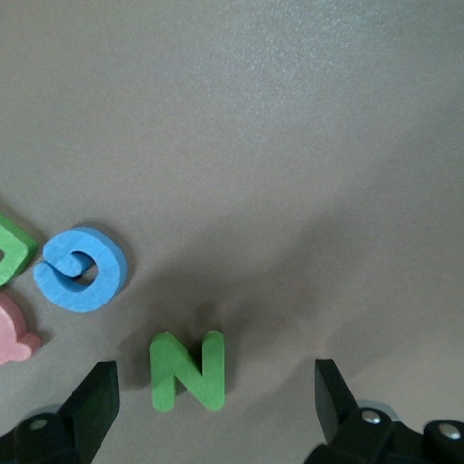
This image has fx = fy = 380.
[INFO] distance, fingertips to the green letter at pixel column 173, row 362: 0.025 m
